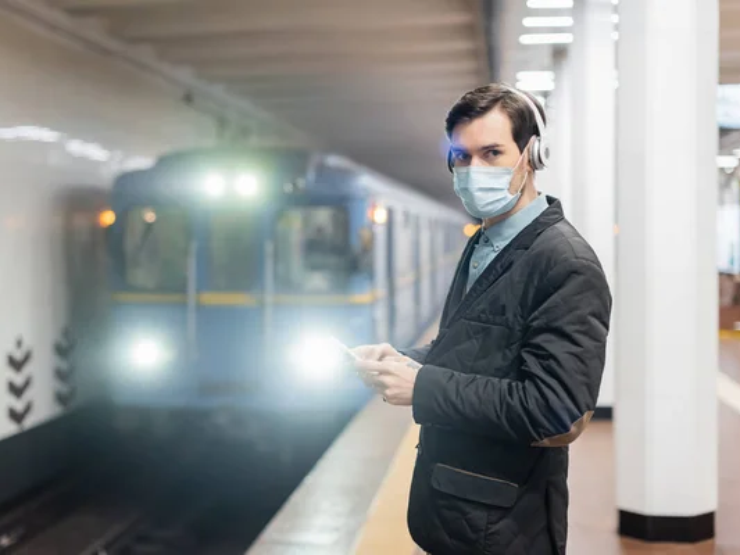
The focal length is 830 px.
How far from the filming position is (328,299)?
760 cm

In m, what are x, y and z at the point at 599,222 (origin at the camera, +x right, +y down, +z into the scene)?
(1.99, -0.48, 7.23)

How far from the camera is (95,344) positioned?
8882 mm

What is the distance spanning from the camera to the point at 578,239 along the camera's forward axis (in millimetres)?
1983

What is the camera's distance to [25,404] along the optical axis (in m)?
7.49

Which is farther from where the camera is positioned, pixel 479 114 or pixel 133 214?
pixel 133 214

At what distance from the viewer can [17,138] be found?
733 centimetres

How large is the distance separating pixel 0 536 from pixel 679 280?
5.30 metres

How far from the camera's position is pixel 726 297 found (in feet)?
49.5

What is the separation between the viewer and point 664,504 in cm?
427

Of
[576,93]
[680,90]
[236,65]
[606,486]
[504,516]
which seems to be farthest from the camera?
[236,65]

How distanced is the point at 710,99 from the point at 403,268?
6.65m

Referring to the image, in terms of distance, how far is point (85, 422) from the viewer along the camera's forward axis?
8648 millimetres

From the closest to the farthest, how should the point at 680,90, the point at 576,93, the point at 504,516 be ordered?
the point at 504,516
the point at 680,90
the point at 576,93

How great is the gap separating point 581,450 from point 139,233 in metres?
4.40

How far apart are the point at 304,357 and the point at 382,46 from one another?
407 centimetres

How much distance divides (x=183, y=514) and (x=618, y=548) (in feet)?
13.0

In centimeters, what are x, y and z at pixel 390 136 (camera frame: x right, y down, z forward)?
(44, -301, 1776)

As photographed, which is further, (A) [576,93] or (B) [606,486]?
(A) [576,93]

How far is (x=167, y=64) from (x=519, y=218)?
9.17 meters

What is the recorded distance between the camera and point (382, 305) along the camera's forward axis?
8.75m

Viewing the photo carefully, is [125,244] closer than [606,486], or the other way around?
[606,486]

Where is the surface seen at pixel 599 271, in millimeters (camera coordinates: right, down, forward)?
(530, -14, 1923)
